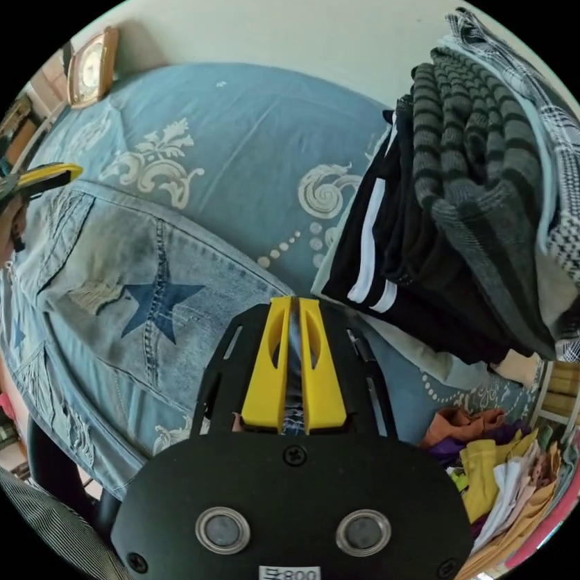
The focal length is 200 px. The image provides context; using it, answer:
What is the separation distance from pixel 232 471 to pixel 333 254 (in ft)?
0.802

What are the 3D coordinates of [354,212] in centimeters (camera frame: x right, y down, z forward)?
(7.5, -9.1, 21.1)

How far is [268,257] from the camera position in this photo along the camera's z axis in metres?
0.252

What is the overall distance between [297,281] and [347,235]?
86 millimetres

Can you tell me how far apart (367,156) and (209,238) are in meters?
0.290

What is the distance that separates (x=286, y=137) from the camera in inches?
10.92

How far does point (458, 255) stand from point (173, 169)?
388 mm

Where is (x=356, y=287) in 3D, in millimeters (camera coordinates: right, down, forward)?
(61, -3, 175)

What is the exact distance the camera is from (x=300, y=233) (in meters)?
0.259

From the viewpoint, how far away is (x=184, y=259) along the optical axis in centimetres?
23.6

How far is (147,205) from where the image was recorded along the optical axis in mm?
239

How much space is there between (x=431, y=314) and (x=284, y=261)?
0.188 meters

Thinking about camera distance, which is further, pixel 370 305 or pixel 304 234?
pixel 304 234

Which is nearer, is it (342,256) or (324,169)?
(342,256)

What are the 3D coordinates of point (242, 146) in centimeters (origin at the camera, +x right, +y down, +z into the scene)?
(-8.0, -23.7, 27.2)

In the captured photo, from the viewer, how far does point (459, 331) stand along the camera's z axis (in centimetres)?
18.1

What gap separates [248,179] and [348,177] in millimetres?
154

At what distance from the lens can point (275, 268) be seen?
0.251 meters

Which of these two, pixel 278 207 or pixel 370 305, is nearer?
pixel 370 305

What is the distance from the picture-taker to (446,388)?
0.802 ft

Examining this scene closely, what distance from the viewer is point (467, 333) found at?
6.99 inches
